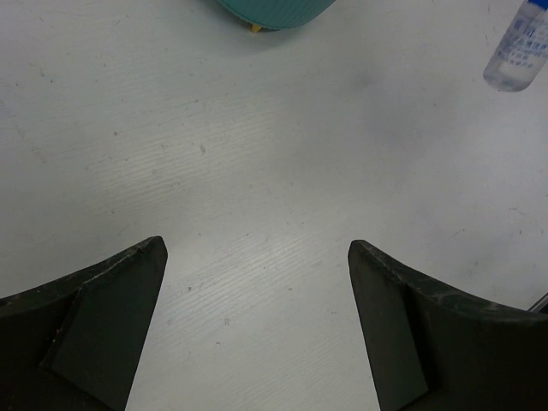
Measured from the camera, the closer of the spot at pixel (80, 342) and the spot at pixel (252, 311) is the spot at pixel (80, 342).
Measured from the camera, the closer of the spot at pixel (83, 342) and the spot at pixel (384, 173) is the spot at pixel (83, 342).
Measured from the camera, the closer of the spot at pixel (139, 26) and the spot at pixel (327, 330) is the spot at pixel (139, 26).
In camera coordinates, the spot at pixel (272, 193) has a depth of thirty-one centimetres.
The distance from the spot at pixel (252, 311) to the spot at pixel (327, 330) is nine centimetres.
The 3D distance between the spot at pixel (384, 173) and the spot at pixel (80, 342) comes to thirty-four centimetres.
